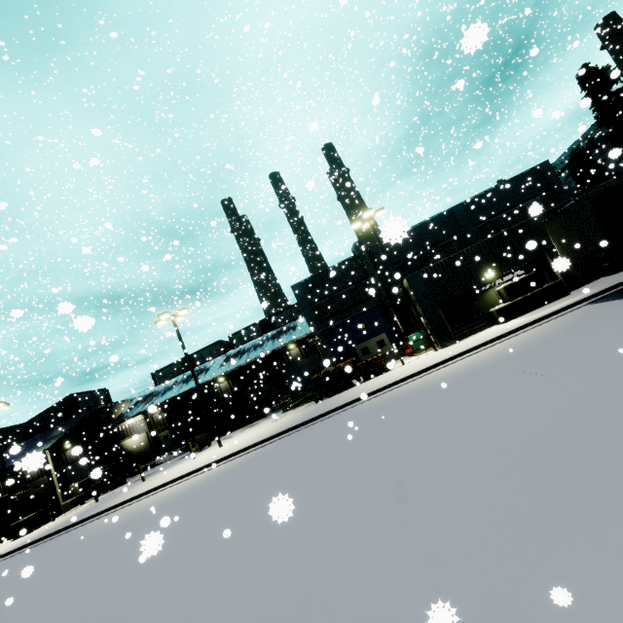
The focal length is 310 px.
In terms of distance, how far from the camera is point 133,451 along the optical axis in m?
35.0

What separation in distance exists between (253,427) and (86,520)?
11473 mm

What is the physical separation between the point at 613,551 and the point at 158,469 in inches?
1231

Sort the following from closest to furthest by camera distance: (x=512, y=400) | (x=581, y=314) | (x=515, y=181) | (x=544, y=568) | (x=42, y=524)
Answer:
(x=544, y=568) → (x=512, y=400) → (x=581, y=314) → (x=42, y=524) → (x=515, y=181)

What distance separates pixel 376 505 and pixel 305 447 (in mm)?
6680

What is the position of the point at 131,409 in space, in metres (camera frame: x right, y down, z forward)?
(-19.98, 10.88, 34.66)

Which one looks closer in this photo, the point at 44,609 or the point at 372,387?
the point at 44,609

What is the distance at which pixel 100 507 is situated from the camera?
18.3m

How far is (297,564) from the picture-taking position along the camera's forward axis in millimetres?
4590

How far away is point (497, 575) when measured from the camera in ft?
9.66

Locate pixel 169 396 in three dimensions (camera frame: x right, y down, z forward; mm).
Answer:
(-14649, 8810, 32219)

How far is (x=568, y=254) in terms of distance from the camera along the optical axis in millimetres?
13656

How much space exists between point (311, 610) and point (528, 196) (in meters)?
32.9

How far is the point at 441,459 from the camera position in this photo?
18.8 feet

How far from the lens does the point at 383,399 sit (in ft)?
44.7

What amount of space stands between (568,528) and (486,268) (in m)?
18.9

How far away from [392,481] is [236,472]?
8.78m

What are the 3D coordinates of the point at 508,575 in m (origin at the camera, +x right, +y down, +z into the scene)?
(1.83, 2.46, 2.89)

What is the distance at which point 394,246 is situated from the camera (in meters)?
28.4

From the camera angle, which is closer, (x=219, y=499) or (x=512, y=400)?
(x=512, y=400)

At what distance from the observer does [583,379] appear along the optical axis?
6422 mm

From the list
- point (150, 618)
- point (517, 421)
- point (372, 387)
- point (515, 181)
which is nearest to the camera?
point (150, 618)
